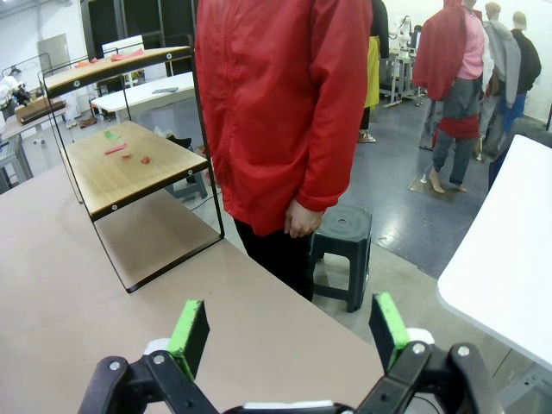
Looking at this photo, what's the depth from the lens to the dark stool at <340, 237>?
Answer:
Maybe 1221 millimeters.
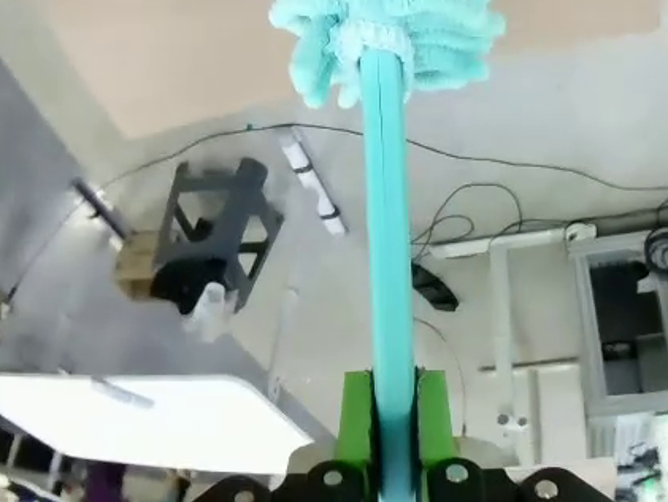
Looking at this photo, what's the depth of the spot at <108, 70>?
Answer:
Maybe 584 millimeters.
